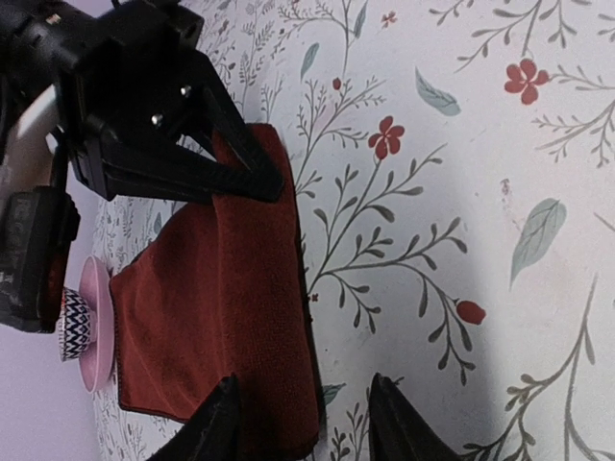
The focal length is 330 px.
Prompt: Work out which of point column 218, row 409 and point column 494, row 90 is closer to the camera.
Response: point column 218, row 409

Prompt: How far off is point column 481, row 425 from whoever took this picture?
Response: around 3.3 in

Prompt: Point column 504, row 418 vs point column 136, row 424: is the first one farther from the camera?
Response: no

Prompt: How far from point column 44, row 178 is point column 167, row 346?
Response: around 5.9 in

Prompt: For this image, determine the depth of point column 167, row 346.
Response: around 8.4 in

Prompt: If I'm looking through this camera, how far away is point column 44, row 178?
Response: around 4.5 in

